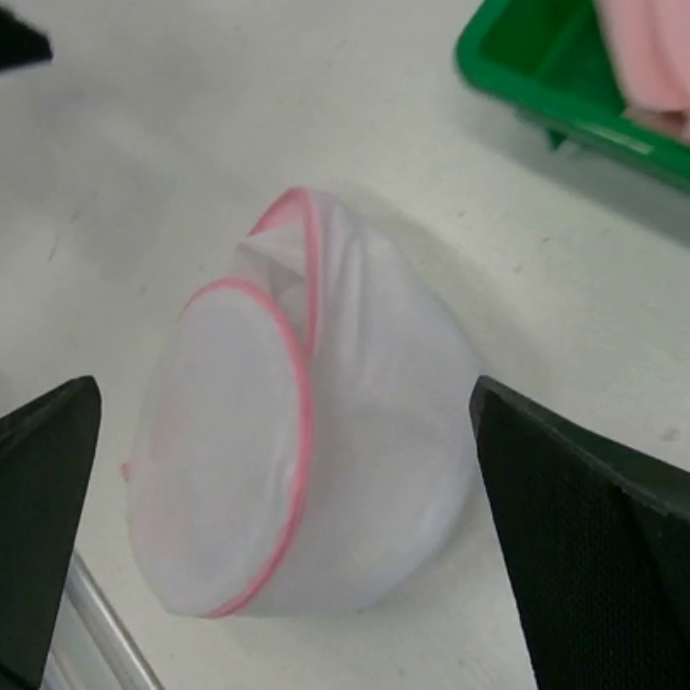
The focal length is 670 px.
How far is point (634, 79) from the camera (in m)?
0.267
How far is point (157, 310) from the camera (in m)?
0.427
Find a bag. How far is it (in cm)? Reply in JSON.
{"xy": [300, 467], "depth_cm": 26.3}
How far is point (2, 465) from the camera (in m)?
0.099
